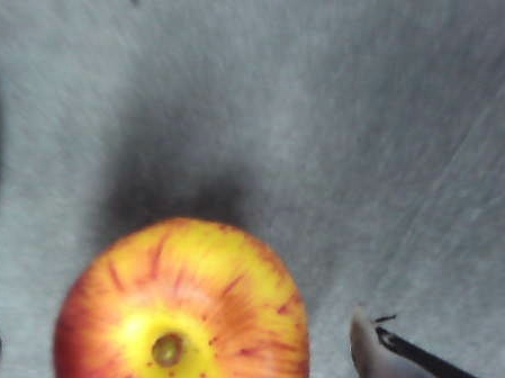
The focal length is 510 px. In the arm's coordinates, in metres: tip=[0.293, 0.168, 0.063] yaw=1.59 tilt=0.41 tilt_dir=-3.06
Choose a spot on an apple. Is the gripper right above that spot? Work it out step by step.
Apple: pixel (181, 348)
Going straight down, the gripper lands at: (180, 330)
Gap right in the picture ≈ 0.000 m
Gap up in the picture ≈ -0.003 m
Picture right, in the arm's axes = (cos(yaw), sin(yaw)) = (cos(1.59), sin(1.59)) = (-0.019, 1.000)
Picture up, in the arm's axes = (-sin(yaw), cos(yaw)) = (-1.000, -0.019)
Move = gap right · picture right + gap up · picture up = 0.000 · (-0.019, 1.000) + (-0.003) · (-1.000, -0.019) = (0.003, 0.000) m
Goal = tip + move = (0.293, 0.168) + (0.003, 0.000) = (0.296, 0.168) m
Distance to move = √(0.003² + 0.000²) = 0.003 m
Lined up (within 0.02 m)? 0.003 < 0.02, so yes
